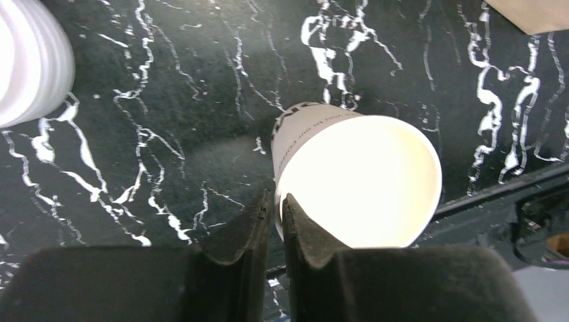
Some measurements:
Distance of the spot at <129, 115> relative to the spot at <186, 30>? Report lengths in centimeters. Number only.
7.5

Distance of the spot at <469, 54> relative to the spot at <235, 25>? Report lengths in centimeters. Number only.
19.9

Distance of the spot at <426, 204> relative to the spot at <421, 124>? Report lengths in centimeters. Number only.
13.4

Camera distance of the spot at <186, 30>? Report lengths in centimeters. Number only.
20.0

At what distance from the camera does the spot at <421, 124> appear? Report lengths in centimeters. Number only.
26.6

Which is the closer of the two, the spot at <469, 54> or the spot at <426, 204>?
spot at <426, 204>

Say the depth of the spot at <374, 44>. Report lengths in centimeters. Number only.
22.9

